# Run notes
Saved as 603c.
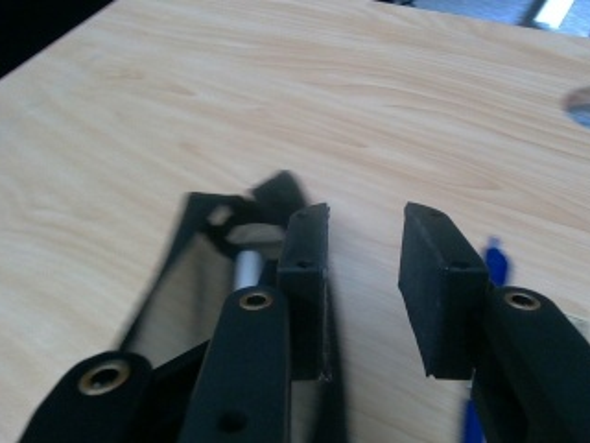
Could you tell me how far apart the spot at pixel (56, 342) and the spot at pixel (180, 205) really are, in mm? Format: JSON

{"value_mm": 115}

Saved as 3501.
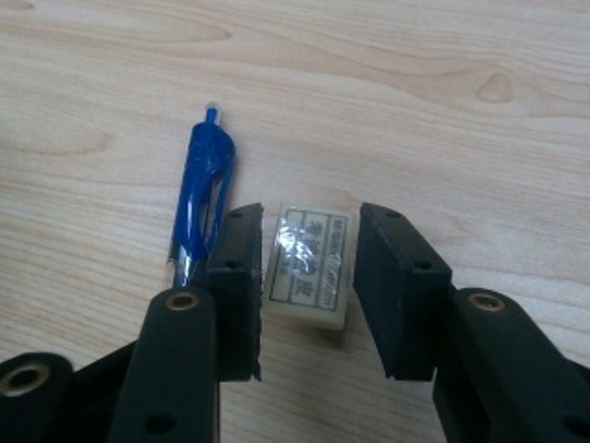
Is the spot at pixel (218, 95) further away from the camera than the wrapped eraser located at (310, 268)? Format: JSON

{"value": true}

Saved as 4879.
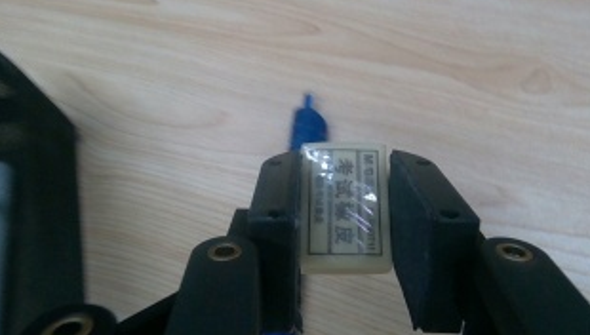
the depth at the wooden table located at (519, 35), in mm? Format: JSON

{"value_mm": 193}

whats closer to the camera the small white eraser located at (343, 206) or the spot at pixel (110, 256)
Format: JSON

{"value": "small white eraser located at (343, 206)"}

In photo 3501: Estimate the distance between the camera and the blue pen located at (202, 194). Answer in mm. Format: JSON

{"value_mm": 123}

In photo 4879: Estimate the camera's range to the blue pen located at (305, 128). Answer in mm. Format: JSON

{"value_mm": 176}

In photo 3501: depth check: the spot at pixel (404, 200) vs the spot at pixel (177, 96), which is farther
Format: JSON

{"value": "spot at pixel (177, 96)"}

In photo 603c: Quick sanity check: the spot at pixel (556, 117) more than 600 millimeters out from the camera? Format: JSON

{"value": false}

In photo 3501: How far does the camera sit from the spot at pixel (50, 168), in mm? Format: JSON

{"value_mm": 140}

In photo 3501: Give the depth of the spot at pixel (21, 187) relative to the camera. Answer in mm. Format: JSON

{"value_mm": 137}

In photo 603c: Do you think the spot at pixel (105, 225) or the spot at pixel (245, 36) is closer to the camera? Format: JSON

{"value": "spot at pixel (105, 225)"}

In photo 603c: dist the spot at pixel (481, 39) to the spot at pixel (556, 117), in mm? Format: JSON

{"value_mm": 110}

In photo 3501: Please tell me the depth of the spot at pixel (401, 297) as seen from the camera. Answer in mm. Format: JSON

{"value_mm": 74}

